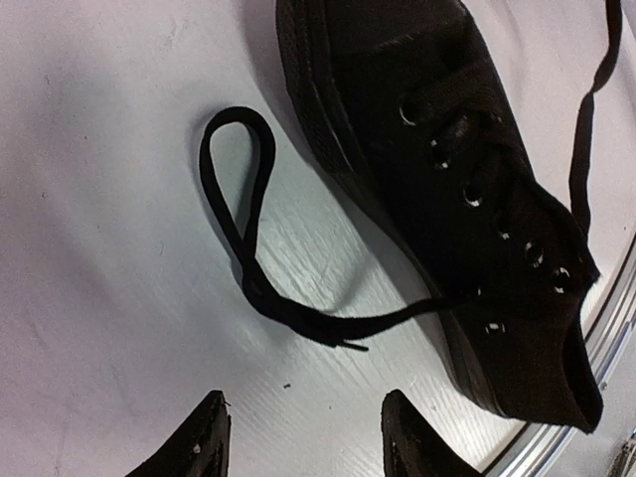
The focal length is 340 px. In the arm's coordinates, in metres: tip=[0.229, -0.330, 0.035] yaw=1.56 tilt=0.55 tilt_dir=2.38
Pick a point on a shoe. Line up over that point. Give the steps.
Shoe: at (467, 199)
Spot straight below the gripper: (277, 361)
Error right in the picture: about 0.046 m
Error up in the picture: about 0.061 m
Picture right, in the arm's axes = (cos(yaw), sin(yaw)) = (cos(1.56), sin(1.56)) = (0.011, 1.000)
Picture up, in the arm's axes = (-sin(yaw), cos(yaw)) = (-1.000, 0.011)
Move = error right * picture right + error up * picture up = 0.046 * (0.011, 1.000) + 0.061 * (-1.000, 0.011) = (-0.060, 0.047) m
Goal = tip + move = (0.229, -0.330) + (-0.060, 0.047) = (0.169, -0.283) m
Length of the move = sqrt((-0.060)^2 + 0.047^2) = 0.076 m
Lined up already (within 0.02 m)? 0.076 >= 0.02, so no
